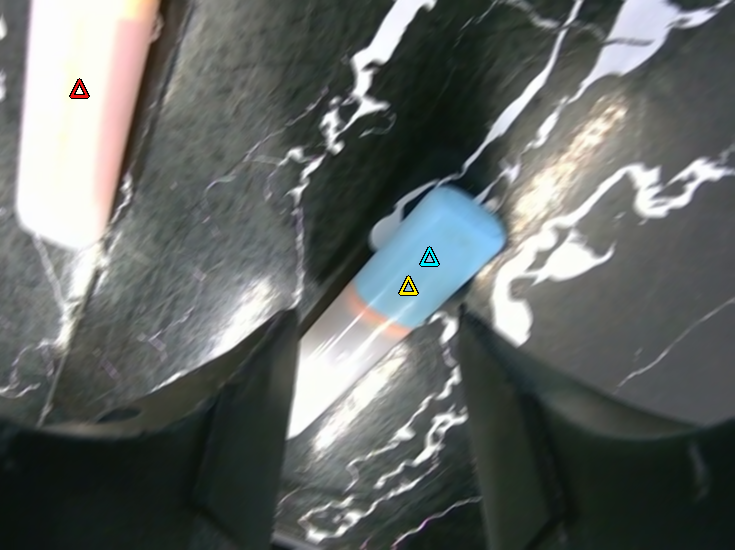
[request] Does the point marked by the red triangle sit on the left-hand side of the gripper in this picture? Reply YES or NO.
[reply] YES
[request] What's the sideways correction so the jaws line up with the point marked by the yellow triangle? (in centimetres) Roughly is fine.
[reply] right 1
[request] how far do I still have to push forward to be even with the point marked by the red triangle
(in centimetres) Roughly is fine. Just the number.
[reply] 2
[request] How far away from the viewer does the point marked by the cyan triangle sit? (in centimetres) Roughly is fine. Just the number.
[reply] 13
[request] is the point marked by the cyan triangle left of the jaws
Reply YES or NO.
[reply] NO
